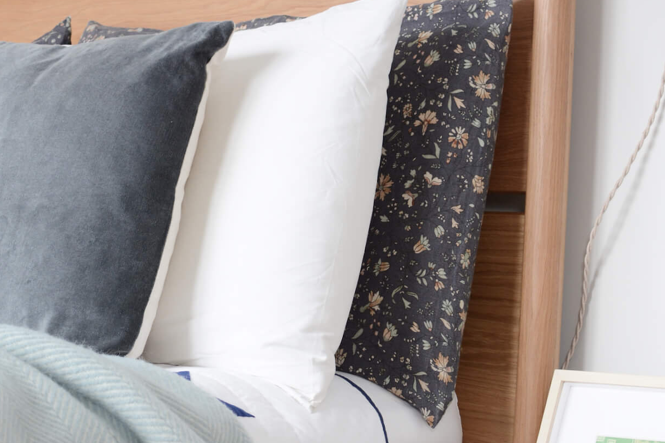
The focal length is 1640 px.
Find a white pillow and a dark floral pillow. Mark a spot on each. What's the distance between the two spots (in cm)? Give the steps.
White pillow: at (282, 200), depth ≈ 187.8 cm
Dark floral pillow: at (430, 199), depth ≈ 197.8 cm
Gap across the image ≈ 18.3 cm
Depth gap = 197.8 - 187.8 = 10.0 cm
Distance = √(gap across the image² + depth gap²) = √(18.3² + 10.0²) = 20.9 cm
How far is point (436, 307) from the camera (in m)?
1.96
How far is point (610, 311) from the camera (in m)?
2.03
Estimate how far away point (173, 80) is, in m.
1.90
